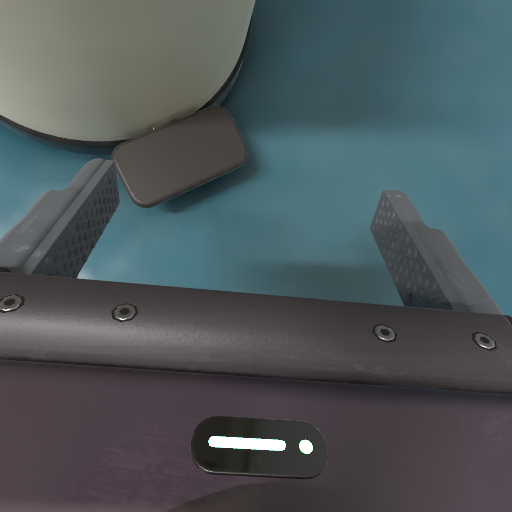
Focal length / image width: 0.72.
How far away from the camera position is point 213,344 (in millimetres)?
67

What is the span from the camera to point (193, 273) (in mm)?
315

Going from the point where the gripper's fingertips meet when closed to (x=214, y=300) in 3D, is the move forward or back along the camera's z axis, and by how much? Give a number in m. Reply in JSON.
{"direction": "back", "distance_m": 0.086}

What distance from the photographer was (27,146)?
11.66 inches

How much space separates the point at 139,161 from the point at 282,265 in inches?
5.68

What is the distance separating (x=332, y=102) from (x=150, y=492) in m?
0.36

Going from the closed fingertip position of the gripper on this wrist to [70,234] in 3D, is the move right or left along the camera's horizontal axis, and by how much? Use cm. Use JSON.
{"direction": "left", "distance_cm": 5.5}

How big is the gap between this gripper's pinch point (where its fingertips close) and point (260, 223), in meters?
0.17

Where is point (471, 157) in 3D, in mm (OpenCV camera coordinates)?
(214, -98, 375)

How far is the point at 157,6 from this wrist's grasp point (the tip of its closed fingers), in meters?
0.09

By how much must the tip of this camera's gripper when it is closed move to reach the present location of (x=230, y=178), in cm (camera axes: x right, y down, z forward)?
(-2.0, -4.1, 16.4)

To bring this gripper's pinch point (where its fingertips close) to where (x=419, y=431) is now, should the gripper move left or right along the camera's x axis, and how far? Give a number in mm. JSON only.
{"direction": "right", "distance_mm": 28}

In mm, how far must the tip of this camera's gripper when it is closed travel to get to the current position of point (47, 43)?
112

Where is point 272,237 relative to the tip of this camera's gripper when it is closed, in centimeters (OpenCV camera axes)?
(1.7, 1.0, 16.8)

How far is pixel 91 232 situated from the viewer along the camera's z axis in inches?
5.18

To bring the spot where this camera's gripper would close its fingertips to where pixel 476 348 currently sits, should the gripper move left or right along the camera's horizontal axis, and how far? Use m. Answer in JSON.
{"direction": "right", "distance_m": 0.046}

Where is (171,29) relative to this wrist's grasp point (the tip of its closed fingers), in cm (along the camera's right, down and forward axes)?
(-3.8, -8.4, 2.0)

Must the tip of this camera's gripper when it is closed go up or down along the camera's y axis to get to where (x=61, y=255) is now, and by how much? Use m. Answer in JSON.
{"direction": "down", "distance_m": 0.026}

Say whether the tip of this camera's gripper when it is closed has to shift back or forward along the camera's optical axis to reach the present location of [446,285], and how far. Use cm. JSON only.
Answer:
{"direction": "back", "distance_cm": 5.1}

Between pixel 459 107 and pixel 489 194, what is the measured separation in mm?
92
